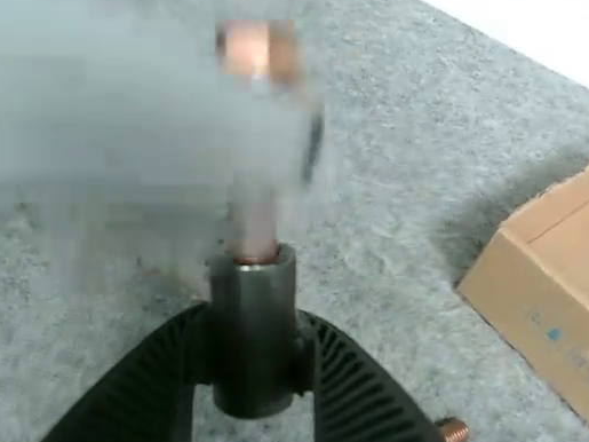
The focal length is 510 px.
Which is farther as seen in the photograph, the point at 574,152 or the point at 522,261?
the point at 574,152

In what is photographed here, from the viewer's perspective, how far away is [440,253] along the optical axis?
28.5 centimetres

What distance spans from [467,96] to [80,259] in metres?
0.302

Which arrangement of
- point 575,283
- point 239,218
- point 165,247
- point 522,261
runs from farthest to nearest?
point 575,283 → point 165,247 → point 522,261 → point 239,218

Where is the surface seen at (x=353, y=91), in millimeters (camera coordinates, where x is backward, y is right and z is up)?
(-380, 44, 95)

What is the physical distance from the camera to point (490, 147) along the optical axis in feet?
1.176

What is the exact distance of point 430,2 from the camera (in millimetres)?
497

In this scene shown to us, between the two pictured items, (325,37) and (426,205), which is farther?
(325,37)

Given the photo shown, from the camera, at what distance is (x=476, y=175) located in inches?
13.20

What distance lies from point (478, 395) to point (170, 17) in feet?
1.148

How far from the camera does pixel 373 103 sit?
374mm

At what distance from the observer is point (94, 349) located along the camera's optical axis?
0.720ft

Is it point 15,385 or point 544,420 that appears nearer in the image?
point 15,385

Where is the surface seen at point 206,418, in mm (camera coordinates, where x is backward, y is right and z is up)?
(-208, -36, -80)

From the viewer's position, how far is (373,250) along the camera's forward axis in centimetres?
27.9

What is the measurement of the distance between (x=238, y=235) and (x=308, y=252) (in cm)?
16.5

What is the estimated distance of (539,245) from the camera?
300 mm

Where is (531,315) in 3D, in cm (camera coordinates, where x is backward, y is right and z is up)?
(-23.5, 10.6, -4.2)

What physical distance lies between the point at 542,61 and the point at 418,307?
302 mm

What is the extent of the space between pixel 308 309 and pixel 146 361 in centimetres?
15.3

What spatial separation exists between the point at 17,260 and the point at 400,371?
0.186 meters

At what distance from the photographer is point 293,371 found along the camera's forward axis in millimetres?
118

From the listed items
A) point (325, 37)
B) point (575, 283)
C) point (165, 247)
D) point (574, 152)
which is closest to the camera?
point (165, 247)
